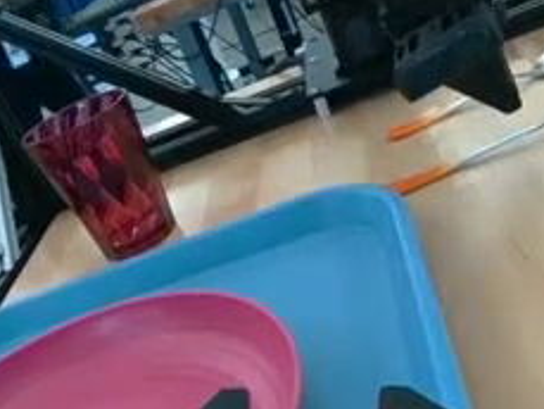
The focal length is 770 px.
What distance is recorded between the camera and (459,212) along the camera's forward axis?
1.556ft

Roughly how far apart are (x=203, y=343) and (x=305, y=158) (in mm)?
268

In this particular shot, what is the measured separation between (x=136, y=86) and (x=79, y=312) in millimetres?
272

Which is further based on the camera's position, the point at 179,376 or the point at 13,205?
the point at 13,205

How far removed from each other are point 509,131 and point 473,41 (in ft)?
0.551

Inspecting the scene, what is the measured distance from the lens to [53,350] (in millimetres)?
446

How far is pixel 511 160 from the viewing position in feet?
1.661

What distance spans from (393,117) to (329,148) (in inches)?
2.31

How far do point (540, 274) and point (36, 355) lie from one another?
285mm

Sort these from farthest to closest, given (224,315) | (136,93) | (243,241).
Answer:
(136,93) > (243,241) > (224,315)

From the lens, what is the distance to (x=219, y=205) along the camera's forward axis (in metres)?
0.637

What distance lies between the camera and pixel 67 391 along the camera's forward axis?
0.430 metres

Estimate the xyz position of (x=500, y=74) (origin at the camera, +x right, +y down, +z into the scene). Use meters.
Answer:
(0.136, -0.076, 0.473)

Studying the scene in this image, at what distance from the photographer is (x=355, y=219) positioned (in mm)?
502

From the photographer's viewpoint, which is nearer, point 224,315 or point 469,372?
point 469,372

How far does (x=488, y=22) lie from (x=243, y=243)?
21.6cm

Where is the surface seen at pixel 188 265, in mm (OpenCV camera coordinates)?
(-58, 42, 529)

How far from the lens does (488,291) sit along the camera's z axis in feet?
1.292

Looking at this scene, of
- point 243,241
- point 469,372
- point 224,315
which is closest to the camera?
point 469,372

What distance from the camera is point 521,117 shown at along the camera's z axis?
1.825 feet

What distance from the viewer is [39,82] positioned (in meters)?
0.780

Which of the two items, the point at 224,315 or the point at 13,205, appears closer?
the point at 224,315

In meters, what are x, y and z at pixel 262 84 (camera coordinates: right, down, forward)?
(-0.010, -0.121, 0.806)
